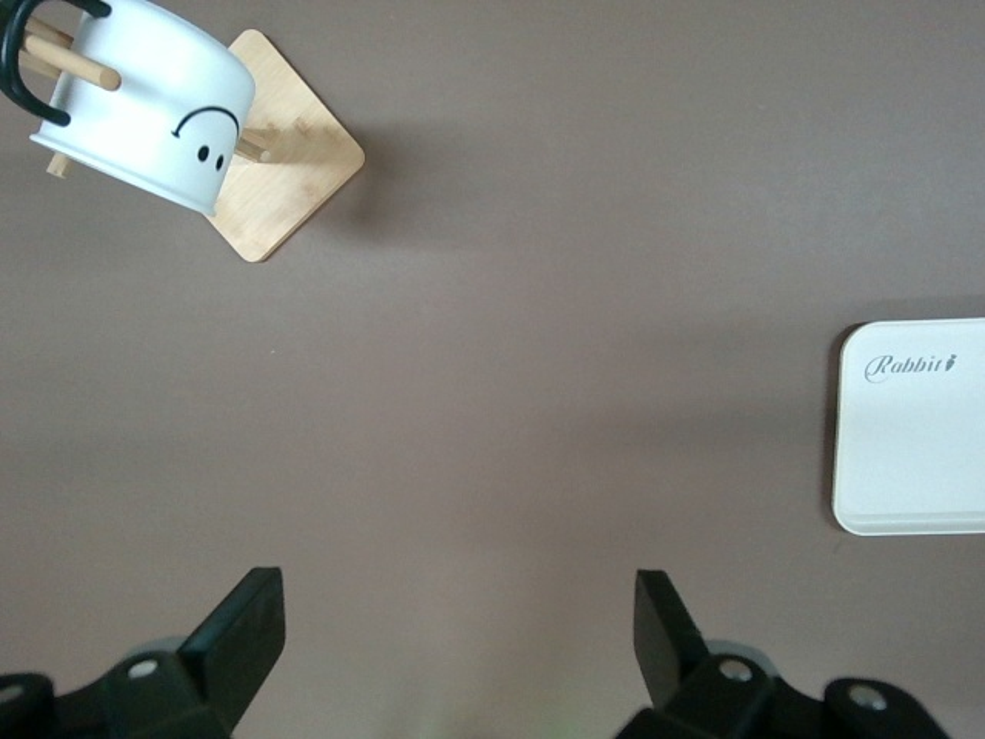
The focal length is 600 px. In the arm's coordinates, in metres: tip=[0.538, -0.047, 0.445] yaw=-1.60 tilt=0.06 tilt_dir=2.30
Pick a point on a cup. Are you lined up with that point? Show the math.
Cup: at (146, 108)
Spot straight below the gripper: (508, 378)
Offset right in the image ≈ -0.174 m
Offset up in the image ≈ 0.182 m
Image right, in the arm's axes = (cos(yaw), sin(yaw)) = (cos(-1.60), sin(-1.60)) = (-0.029, -1.000)
Image up, in the arm's axes = (-sin(yaw), cos(yaw)) = (1.000, -0.029)
Move = offset right × image right + offset up × image up = -0.174 × (-0.029, -1.000) + 0.182 × (1.000, -0.029) = (0.187, 0.169) m
Target = tip + move = (0.538, -0.047) + (0.187, 0.169) = (0.725, 0.122) m
Distance to move = √(0.187² + 0.169²) = 0.252 m
Lined up (within 0.02 m)? 0.252 ≥ 0.02, so no
